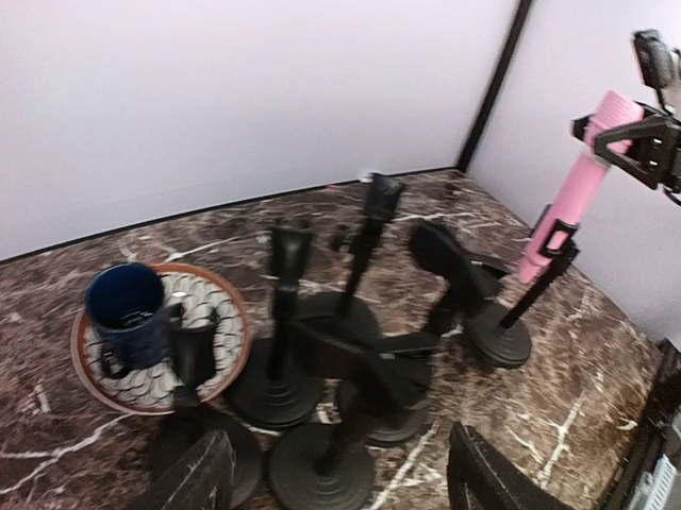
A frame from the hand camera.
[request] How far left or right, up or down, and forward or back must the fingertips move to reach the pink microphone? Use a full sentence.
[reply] Along the gripper's own axes, the pink microphone is offset from the fingertips by 0.249 m right, 0.109 m up and 0.205 m forward.
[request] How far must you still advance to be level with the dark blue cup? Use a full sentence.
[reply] The fingertips would draw level with the dark blue cup after a forward move of 0.246 m.
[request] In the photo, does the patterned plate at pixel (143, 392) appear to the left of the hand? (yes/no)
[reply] yes
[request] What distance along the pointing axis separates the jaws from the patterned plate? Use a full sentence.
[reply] Counting only the direction the gripper points, the patterned plate is ahead of the jaw tips by 0.180 m.
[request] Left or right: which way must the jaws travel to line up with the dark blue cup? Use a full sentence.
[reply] With respect to the fingers, the dark blue cup is located on the left.
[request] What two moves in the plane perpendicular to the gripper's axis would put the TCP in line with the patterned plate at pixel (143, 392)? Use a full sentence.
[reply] Aligning the claw with the patterned plate at pixel (143, 392) in the tool frame takes 0.201 m left and 0.177 m down.
